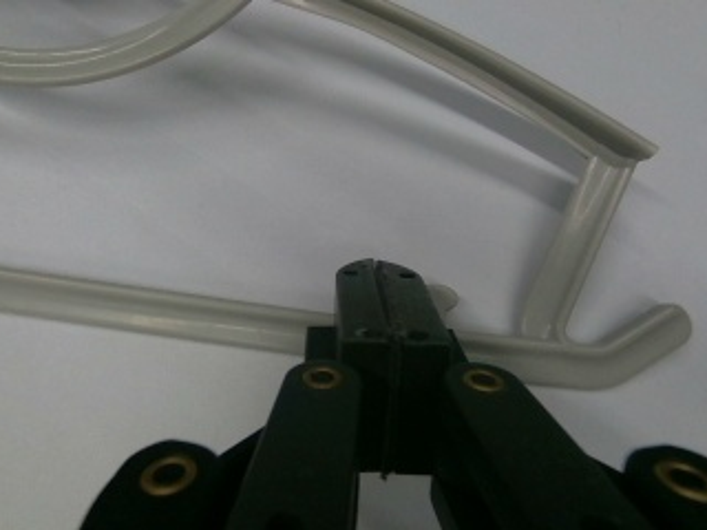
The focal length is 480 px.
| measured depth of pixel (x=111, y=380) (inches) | 4.3 |
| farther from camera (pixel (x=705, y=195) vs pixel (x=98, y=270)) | pixel (x=705, y=195) |
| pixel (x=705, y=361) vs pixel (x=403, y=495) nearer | pixel (x=403, y=495) |
